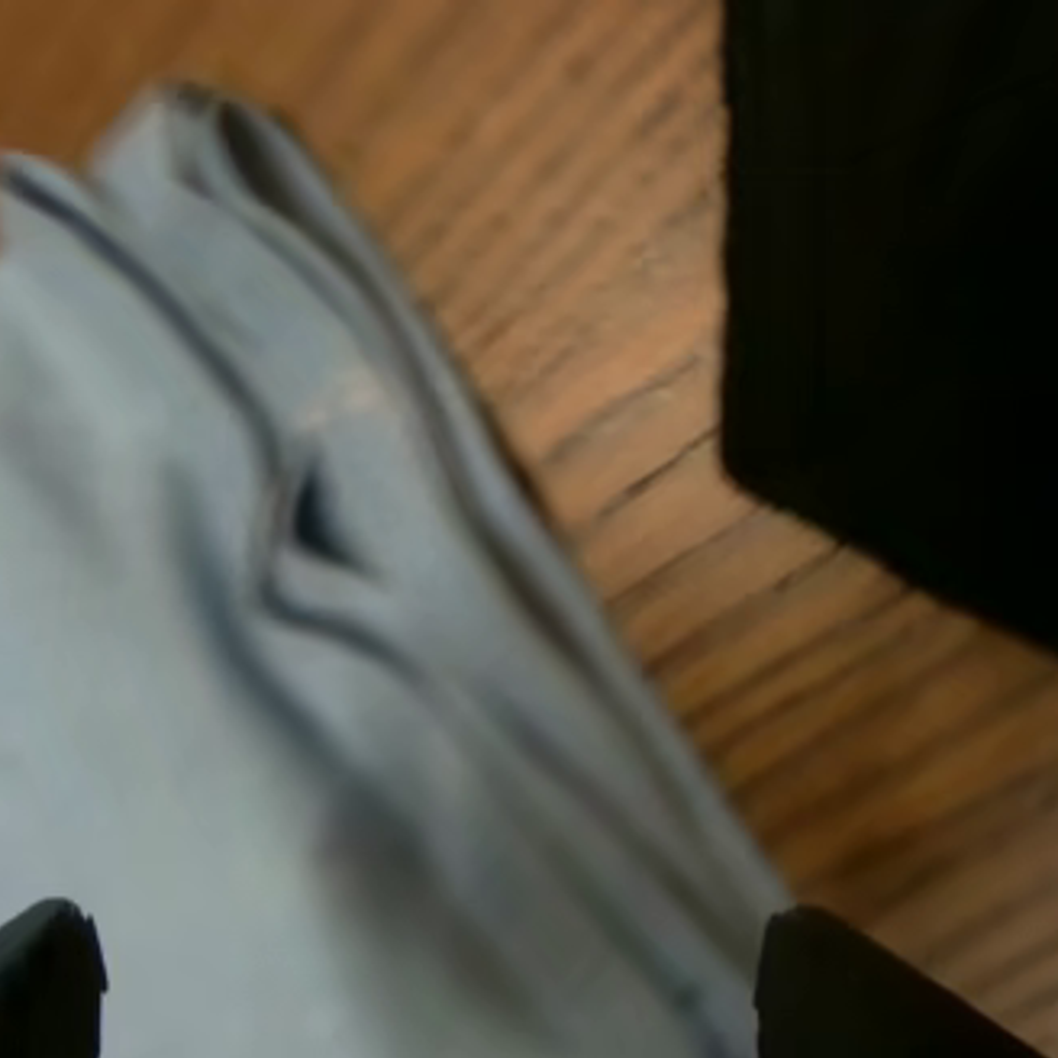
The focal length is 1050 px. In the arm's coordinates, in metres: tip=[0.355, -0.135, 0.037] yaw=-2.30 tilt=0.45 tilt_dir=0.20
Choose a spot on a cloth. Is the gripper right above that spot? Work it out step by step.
Cloth: pixel (153, 649)
Where the gripper would land: (545, 797)
Error right in the image ≈ -0.059 m
Error up in the image ≈ 0.014 m
Image right, in the arm's axes = (cos(yaw), sin(yaw)) = (cos(-2.30), sin(-2.30)) = (-0.666, -0.746)
Image up, in the arm's axes = (-sin(yaw), cos(yaw)) = (0.746, -0.666)
Move = error right × image right + error up × image up = -0.059 × (-0.666, -0.746) + 0.014 × (0.746, -0.666) = (0.050, 0.035) m
New position = tip + move = (0.355, -0.135) + (0.050, 0.035) = (0.405, -0.100) m
Length of the move = √(0.050² + 0.035²) = 0.061 m
Lined up (within 0.02 m)? 0.061 ≥ 0.02, so no
